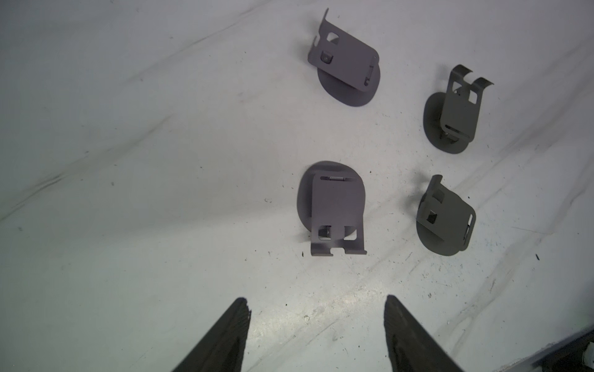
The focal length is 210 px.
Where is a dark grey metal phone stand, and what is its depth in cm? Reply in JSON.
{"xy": [345, 59], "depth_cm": 24.4}
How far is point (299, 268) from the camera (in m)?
0.226
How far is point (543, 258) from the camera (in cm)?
32.0
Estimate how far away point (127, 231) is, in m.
0.191
